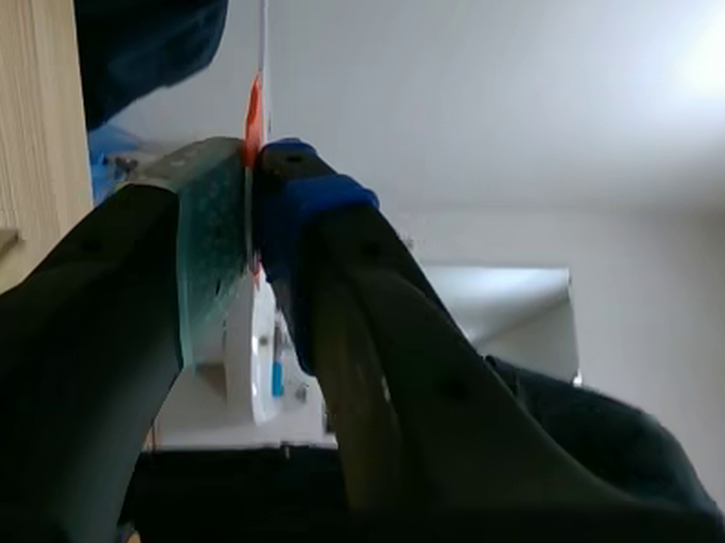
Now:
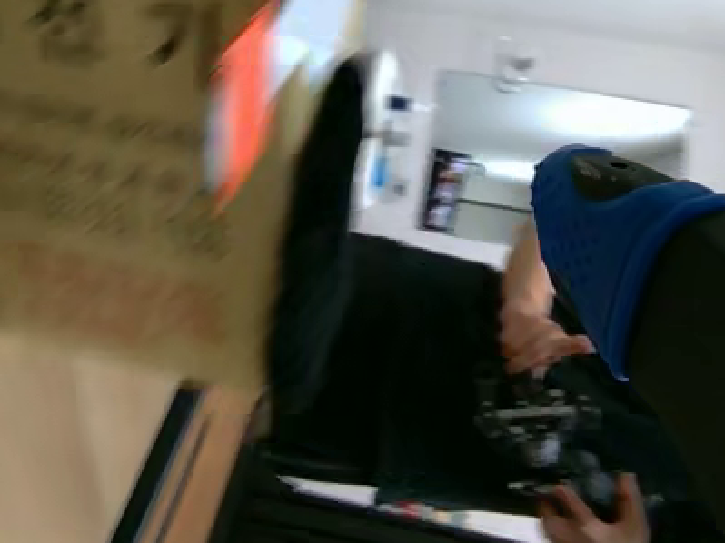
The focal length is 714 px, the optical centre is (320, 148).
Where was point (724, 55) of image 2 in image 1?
[587, 211]
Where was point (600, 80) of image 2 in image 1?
[481, 251]
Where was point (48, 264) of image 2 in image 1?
out of view
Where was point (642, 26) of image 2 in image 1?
[508, 196]
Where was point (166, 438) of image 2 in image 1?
out of view
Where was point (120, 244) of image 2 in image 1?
out of view
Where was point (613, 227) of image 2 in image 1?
on the gripper
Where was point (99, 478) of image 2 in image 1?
out of view
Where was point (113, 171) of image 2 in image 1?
out of view
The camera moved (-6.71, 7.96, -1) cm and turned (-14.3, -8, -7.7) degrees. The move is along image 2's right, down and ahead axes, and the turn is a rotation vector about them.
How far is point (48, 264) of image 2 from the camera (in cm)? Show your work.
Match in image 1: out of view, so can't triangulate
Depth ≈ 22.2 cm
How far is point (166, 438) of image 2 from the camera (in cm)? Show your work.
Match in image 1: out of view, so can't triangulate
Depth ≈ 47.6 cm
